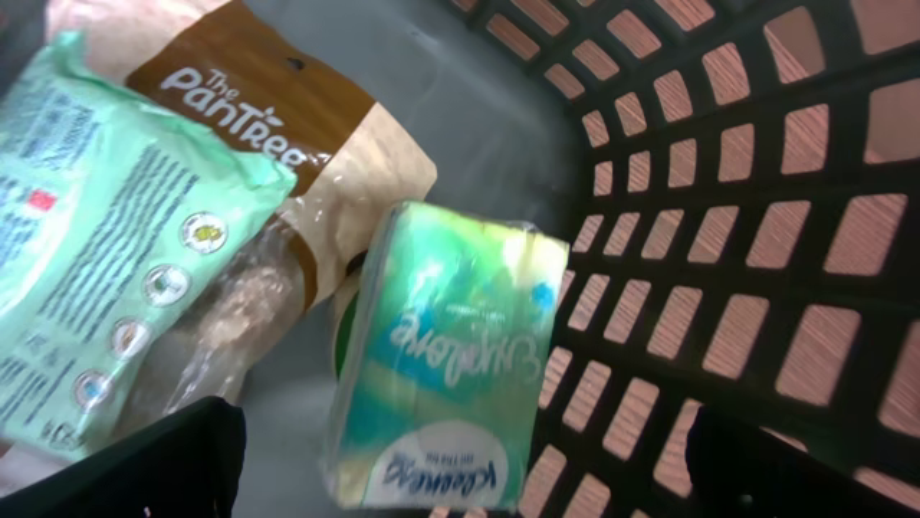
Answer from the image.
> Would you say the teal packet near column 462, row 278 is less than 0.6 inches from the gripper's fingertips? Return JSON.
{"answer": false}
